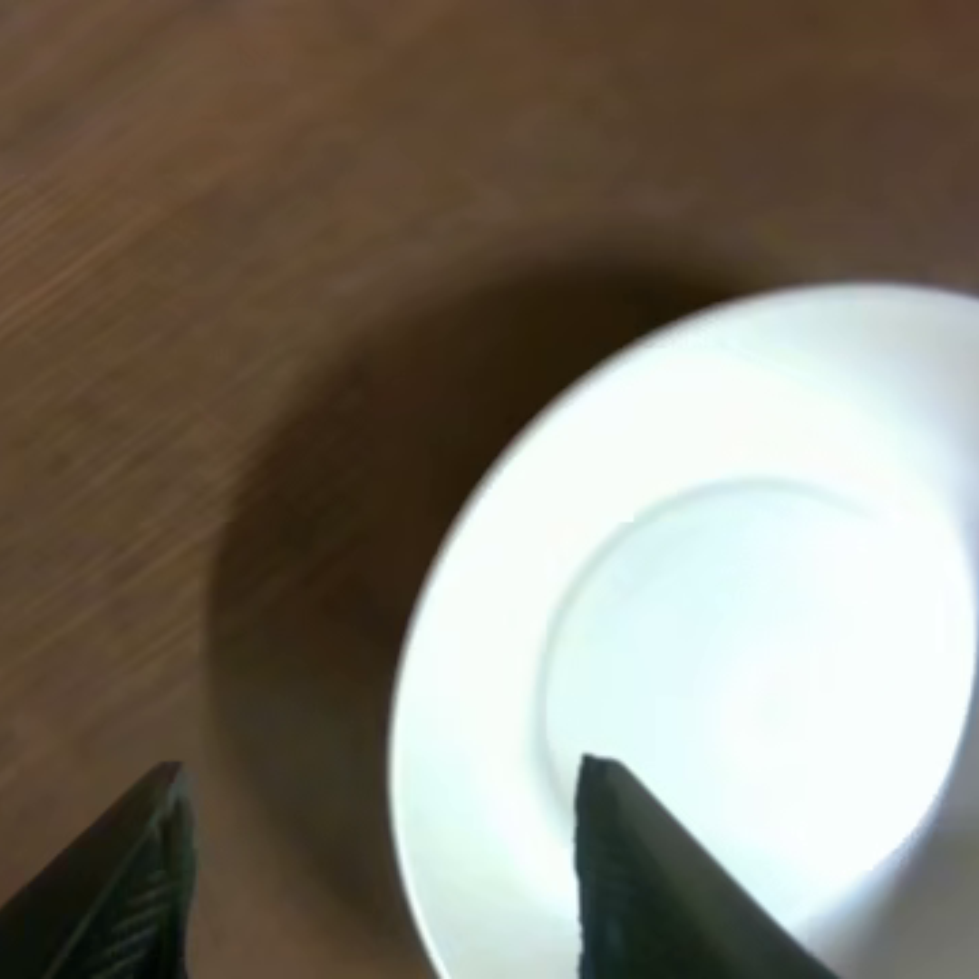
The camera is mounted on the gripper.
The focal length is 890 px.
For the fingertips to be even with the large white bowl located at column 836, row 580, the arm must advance 13.1 centimetres.
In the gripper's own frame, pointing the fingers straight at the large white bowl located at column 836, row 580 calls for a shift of 12.4 centimetres right and 4.8 centimetres down.
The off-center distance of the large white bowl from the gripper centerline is 12.4 centimetres right.
